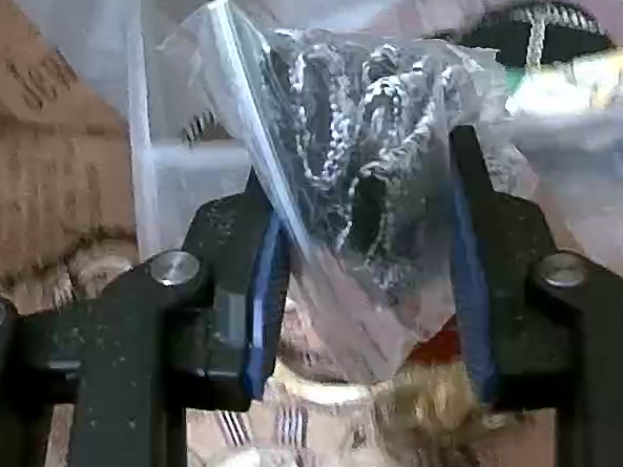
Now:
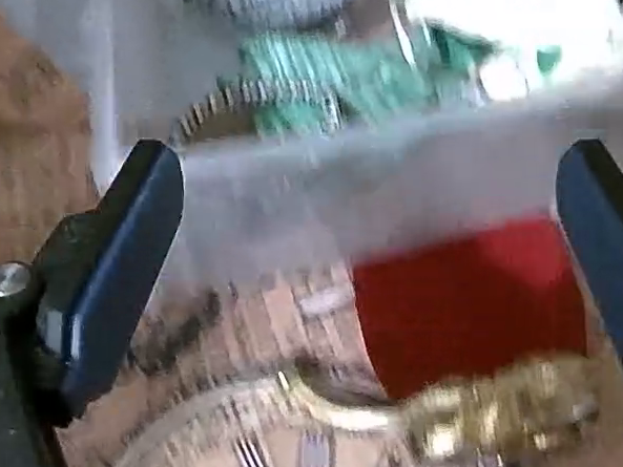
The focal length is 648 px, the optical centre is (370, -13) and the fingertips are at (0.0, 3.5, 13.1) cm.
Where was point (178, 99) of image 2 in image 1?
[185, 109]
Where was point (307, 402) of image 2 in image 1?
[284, 379]
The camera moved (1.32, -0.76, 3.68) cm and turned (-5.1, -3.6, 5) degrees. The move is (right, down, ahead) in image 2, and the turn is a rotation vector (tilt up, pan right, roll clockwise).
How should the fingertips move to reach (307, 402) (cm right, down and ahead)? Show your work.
Match in image 1: (284, 379)
Lens distortion: large, but it has little effect on this depth
Without the rotation = (284, 379) rotated by (5.1, 3.6, -5) degrees = (358, 306)
Disparity in y = 306 − 402 = -96 px
Pixels from centre = 306 − (-13) = 319 px
Depth = (focal length × move down − pixels from centre × move ahead) ÷ disparity = (648 × (-0.76) − 319 × 3.68) ÷ (-96) = (-492.48 − 1173.92) ÷ (-96) = -1666.4 ÷ (-96) = 17.4 cm
Right of the camera ≈ -2.0 cm
Down from the camera ≈ 13.2 cm
From the fingertips = (right, down, depth) − fingertips = (-2.0, 13.2, 17.4) − (0.0, 3.5, 13.1) = (-2.0, 9.7, 4.3) cm
Between the fingers? no
